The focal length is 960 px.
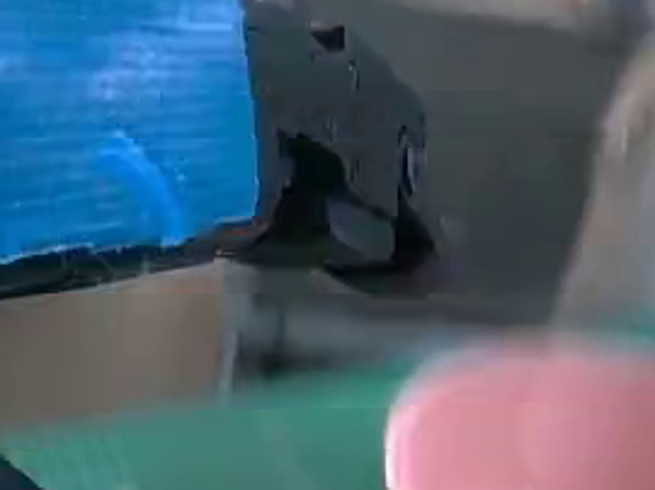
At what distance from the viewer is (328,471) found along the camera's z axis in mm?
463

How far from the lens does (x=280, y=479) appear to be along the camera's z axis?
17.78 inches

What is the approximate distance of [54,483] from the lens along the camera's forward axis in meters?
0.427

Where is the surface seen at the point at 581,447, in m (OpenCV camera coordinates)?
(0.109, 0.087, 0.407)

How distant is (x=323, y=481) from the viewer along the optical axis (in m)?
0.456

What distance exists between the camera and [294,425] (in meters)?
0.492

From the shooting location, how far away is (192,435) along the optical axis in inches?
18.64

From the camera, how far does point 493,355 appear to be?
0.391 metres

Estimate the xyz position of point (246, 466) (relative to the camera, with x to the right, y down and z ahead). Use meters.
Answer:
(-0.040, 0.109, 0.458)

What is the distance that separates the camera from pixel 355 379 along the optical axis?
0.541 metres

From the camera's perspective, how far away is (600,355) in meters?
0.405

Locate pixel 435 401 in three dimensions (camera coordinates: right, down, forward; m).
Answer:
(0.041, 0.061, 0.366)
